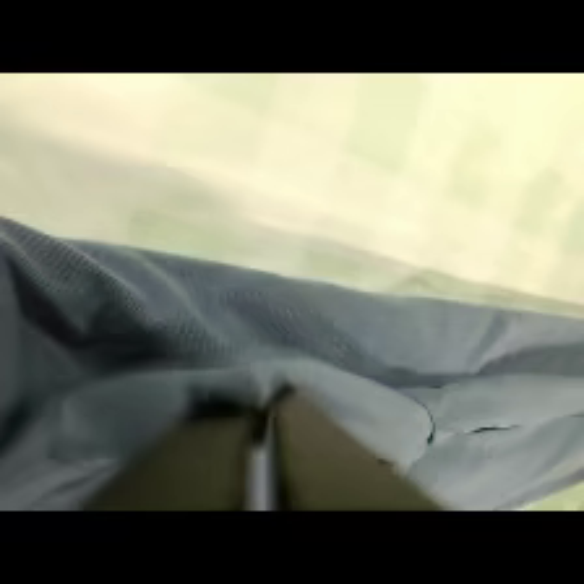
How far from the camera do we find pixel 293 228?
0.234 meters

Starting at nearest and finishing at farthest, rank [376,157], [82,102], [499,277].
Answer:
[82,102]
[376,157]
[499,277]

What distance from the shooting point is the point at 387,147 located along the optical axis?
0.829 ft

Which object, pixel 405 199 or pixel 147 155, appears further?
pixel 405 199

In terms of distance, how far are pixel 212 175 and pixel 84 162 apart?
0.044 m

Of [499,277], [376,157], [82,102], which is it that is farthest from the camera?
[499,277]

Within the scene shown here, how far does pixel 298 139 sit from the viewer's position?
220 mm

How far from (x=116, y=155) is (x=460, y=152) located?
0.567ft

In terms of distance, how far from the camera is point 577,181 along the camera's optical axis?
381 mm

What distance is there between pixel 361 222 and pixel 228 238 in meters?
0.069

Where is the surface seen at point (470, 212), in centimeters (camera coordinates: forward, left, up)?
(31.3, -9.9, 4.5)

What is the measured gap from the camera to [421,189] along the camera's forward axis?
278mm

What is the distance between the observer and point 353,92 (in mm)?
230

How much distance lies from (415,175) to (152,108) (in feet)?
0.439

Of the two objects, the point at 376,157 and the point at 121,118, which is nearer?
the point at 121,118

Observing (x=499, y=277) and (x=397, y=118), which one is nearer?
(x=397, y=118)

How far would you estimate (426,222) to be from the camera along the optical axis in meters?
0.291

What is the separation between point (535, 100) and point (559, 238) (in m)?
0.109

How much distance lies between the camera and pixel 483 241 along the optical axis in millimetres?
331

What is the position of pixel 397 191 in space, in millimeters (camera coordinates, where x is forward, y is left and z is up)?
(268, -54, 47)

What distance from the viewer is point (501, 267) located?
1.164 feet

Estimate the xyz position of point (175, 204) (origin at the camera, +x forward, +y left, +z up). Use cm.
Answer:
(19.6, 3.0, 3.1)
